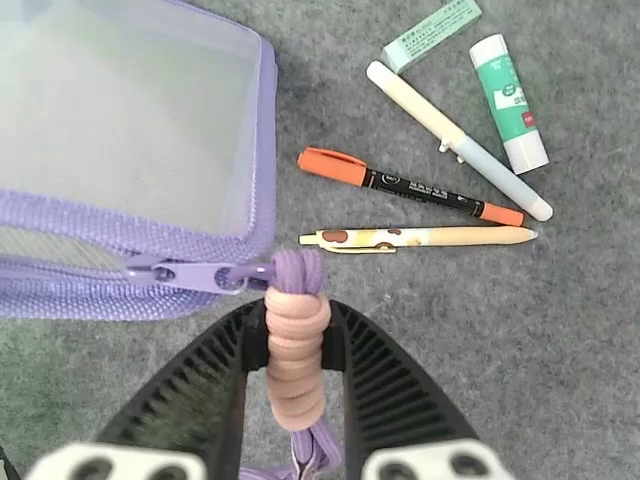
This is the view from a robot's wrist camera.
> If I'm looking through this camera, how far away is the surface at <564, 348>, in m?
Depth: 0.283 m.
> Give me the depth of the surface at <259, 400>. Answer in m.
Roughly 0.280 m.
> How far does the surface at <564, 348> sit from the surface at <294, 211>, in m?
Roughly 0.189 m in a straight line.
